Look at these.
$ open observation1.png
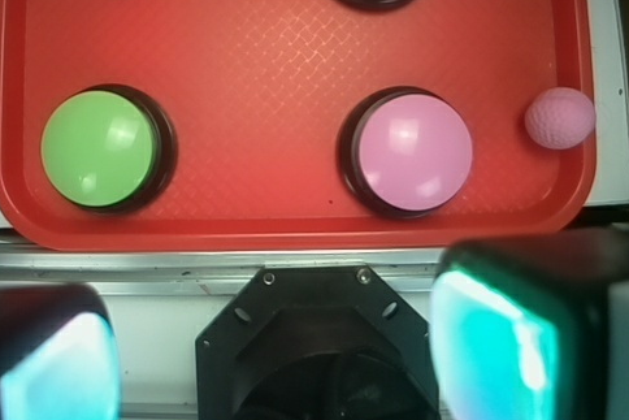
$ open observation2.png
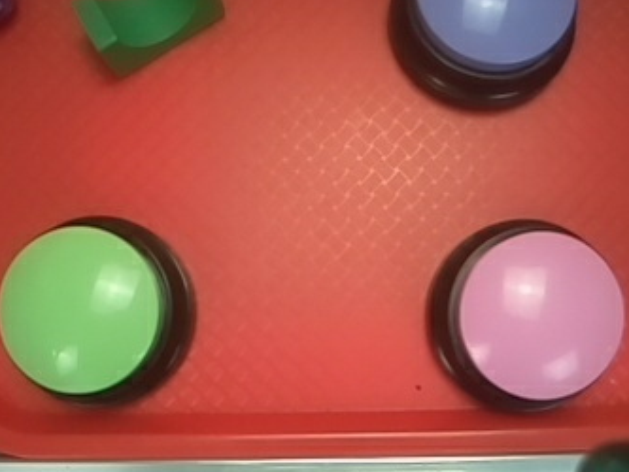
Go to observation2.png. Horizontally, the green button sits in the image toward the left.
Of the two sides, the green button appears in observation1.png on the left.
